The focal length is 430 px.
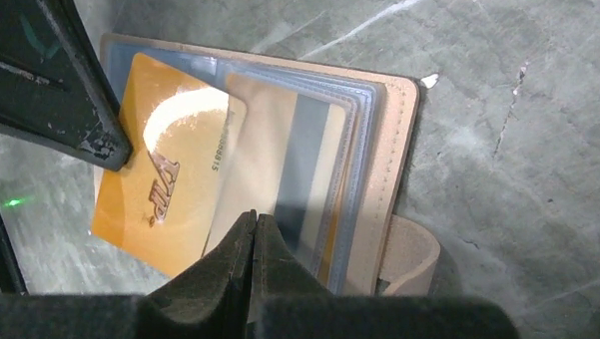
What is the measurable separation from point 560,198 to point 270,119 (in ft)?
0.29

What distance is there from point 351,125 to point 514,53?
0.152 ft

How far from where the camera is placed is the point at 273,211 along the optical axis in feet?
0.50

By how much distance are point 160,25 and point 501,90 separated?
0.467 ft

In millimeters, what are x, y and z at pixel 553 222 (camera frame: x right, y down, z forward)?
(63, 13, 112)

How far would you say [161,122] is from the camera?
0.553 ft

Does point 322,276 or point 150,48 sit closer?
point 322,276

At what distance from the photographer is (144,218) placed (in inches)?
7.09

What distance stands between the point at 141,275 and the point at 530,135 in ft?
0.62

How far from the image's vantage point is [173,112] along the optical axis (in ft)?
0.54

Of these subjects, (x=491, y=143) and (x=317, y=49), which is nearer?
(x=491, y=143)

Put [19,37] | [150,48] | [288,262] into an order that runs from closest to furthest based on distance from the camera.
[288,262], [19,37], [150,48]

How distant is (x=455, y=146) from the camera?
0.12 metres

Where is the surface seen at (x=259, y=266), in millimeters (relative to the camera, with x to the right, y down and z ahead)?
(-9, 21, 95)

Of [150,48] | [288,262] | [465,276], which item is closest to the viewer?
[288,262]

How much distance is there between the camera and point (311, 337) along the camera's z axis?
3.1 centimetres

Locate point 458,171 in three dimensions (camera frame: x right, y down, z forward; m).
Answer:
(0.044, 0.001, 0.123)

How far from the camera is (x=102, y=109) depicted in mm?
164

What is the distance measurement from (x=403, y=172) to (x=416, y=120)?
16 mm

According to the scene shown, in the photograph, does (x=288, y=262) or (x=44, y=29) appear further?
(x=44, y=29)

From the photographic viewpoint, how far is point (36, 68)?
15.4 cm

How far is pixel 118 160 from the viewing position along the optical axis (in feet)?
0.56

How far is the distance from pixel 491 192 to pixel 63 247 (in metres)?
0.26
